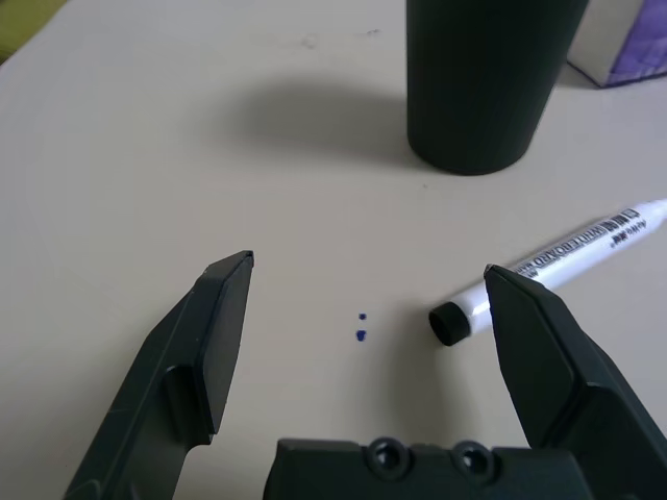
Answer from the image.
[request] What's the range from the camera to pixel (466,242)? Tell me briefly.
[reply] Pixel (466,242) lies at roughly 6.5 inches from the camera.
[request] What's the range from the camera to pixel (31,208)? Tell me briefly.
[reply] Pixel (31,208) lies at roughly 8.5 inches from the camera.
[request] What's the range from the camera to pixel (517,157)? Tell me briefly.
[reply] Pixel (517,157) lies at roughly 7.5 inches from the camera.
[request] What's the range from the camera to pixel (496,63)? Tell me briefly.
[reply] Pixel (496,63) lies at roughly 6.0 inches from the camera.
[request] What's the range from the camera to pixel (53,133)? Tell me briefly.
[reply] Pixel (53,133) lies at roughly 10.3 inches from the camera.
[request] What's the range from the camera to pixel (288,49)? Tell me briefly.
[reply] Pixel (288,49) lies at roughly 11.6 inches from the camera.
